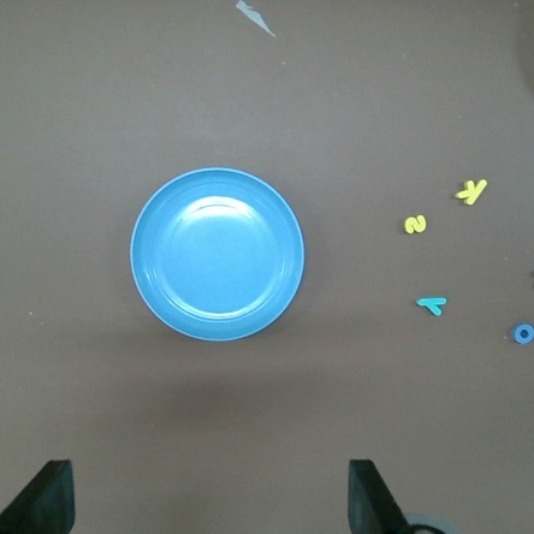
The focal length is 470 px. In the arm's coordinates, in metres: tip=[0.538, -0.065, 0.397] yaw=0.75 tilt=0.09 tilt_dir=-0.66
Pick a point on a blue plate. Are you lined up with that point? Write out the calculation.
Blue plate: pixel (217, 253)
Spot straight below the gripper: (228, 286)
Error right in the image: about -0.012 m
Error up in the image: about 0.040 m
Image right, in the arm's axes = (cos(yaw), sin(yaw)) = (cos(0.75), sin(0.75)) = (0.732, 0.682)
Image up, in the arm's axes = (-sin(yaw), cos(yaw)) = (-0.682, 0.732)
Move = error right * image right + error up * image up = -0.012 * (0.732, 0.682) + 0.040 * (-0.682, 0.732) = (-0.036, 0.021) m
Target = tip + move = (0.538, -0.065) + (-0.036, 0.021) = (0.502, -0.044) m
Distance to move = sqrt((-0.036)^2 + 0.021^2) = 0.042 m
Lined up (within 0.02 m)? 0.042 >= 0.02, so no
